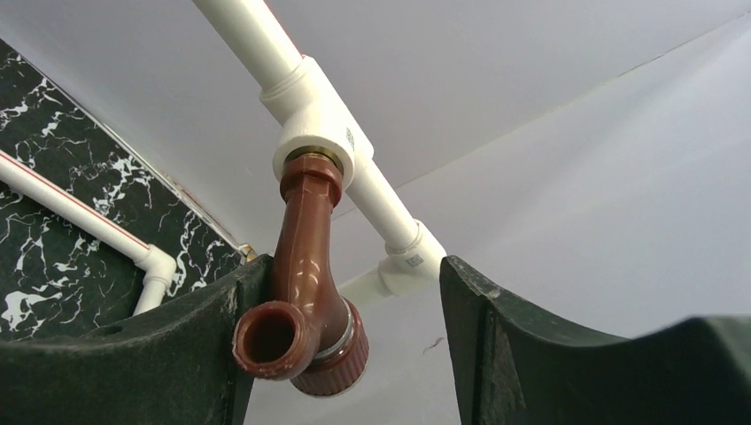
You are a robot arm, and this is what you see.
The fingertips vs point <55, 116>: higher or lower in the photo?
Lower.
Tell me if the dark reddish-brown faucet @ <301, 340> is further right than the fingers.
No.
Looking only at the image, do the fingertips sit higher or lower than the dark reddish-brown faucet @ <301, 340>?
Higher.
